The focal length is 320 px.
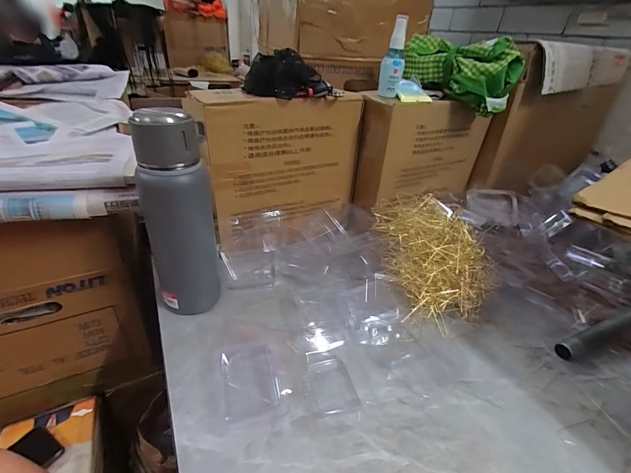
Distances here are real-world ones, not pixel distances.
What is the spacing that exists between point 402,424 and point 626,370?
34.7cm

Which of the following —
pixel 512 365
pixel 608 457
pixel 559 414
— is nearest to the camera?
pixel 608 457

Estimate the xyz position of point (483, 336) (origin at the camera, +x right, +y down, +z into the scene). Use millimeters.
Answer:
(249, 149, 472)

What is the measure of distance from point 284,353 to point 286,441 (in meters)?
0.104

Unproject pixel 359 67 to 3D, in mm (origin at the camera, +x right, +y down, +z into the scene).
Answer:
(101, -390, 733)

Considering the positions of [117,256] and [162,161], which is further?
[117,256]

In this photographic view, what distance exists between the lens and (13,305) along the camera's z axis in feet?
1.684

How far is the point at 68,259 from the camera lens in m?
0.516

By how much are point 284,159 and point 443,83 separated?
1.161ft

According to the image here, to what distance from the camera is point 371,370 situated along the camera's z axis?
408mm

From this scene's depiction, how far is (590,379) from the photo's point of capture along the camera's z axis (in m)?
0.422

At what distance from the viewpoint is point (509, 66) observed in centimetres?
52.7

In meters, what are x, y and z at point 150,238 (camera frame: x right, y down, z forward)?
(-0.216, 0.002, 0.417)

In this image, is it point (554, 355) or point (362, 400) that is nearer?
point (362, 400)

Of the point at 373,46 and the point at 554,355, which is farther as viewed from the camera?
the point at 373,46

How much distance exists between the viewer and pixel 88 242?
51.4 cm

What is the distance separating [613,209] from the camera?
0.377 m

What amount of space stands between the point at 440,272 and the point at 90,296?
1.973 ft

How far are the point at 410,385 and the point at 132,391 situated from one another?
65.9cm

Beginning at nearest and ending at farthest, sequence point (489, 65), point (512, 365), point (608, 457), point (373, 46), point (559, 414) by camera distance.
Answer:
point (608, 457) → point (559, 414) → point (512, 365) → point (489, 65) → point (373, 46)

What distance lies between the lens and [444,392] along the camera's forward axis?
0.389 meters

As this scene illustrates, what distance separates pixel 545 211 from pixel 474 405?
18.86 inches

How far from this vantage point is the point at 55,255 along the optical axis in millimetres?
503
